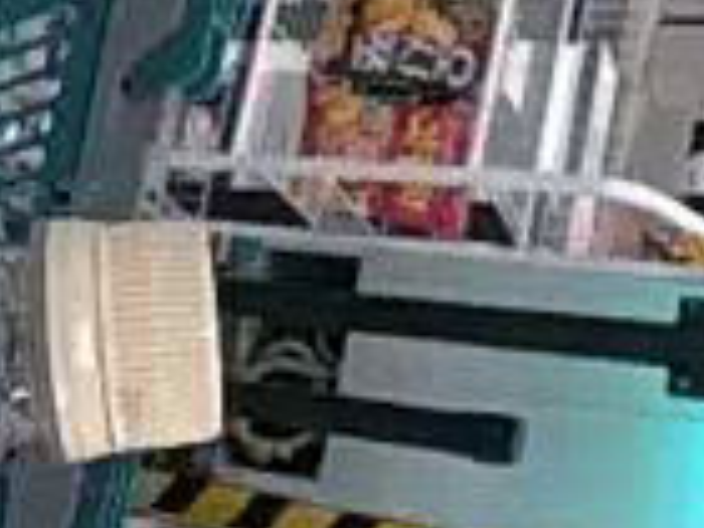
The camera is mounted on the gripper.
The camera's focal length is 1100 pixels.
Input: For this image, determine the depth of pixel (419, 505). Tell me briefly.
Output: I'd estimate 2.12 meters.
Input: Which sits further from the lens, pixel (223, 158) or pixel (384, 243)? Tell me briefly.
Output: Looks like pixel (384, 243).
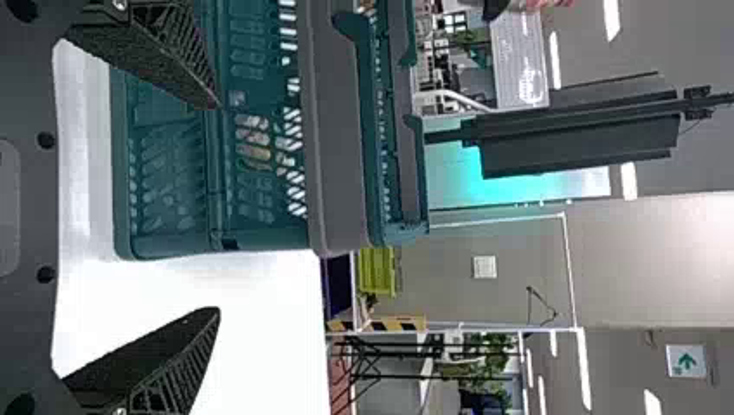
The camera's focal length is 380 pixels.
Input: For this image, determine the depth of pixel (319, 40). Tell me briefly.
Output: I'd estimate 0.29 meters.
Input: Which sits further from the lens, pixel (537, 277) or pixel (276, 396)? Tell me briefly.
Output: Looks like pixel (537, 277).
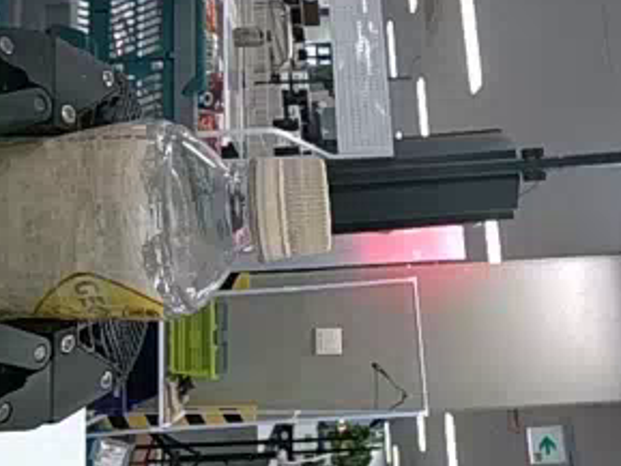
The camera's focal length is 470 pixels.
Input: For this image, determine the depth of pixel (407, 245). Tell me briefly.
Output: I'd estimate 2.32 meters.
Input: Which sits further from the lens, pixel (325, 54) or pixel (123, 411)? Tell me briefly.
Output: Looks like pixel (325, 54).
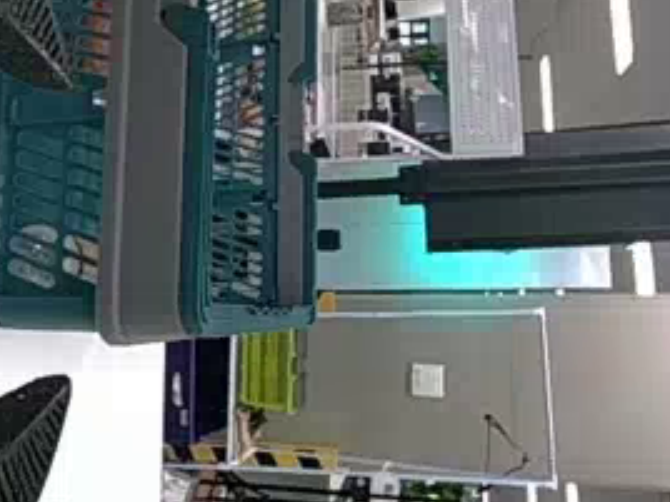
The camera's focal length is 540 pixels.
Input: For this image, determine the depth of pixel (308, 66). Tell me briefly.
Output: I'd estimate 0.59 meters.
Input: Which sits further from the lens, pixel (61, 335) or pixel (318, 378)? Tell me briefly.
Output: Looks like pixel (318, 378).
